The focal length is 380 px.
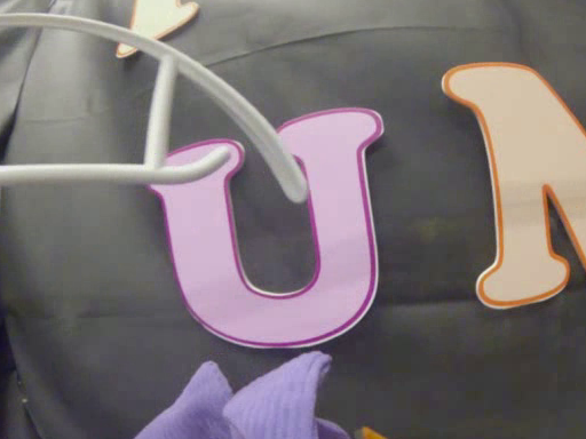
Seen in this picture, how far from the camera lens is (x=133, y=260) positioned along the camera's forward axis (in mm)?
449

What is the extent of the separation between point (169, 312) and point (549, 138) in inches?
19.60

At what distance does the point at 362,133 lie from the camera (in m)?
0.377

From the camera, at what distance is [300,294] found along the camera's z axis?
0.384m

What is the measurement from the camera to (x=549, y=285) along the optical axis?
308 millimetres

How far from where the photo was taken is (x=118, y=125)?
52.6cm

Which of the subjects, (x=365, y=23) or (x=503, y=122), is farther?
(x=365, y=23)

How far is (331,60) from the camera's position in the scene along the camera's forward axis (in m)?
0.406

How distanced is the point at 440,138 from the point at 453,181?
0.054 metres

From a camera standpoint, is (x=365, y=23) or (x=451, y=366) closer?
(x=451, y=366)

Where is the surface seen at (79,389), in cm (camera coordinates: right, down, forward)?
(-33.7, 26.7, 43.1)

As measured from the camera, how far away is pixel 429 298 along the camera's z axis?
1.139 feet

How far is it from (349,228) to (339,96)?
0.172 meters

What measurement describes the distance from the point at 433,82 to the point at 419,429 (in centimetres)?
44.4

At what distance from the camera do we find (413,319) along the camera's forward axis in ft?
1.145

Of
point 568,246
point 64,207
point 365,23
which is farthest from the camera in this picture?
point 64,207

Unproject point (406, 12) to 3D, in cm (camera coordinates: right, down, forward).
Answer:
(13.2, -31.9, 39.4)

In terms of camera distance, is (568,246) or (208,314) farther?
(208,314)

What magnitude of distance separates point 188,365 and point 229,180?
26.6 cm

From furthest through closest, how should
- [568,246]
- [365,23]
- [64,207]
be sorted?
[64,207], [365,23], [568,246]

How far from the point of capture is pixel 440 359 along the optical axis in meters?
0.335

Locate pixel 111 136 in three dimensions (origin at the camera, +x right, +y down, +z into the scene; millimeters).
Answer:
(-287, -159, 520)

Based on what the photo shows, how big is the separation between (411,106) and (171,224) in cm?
32.0
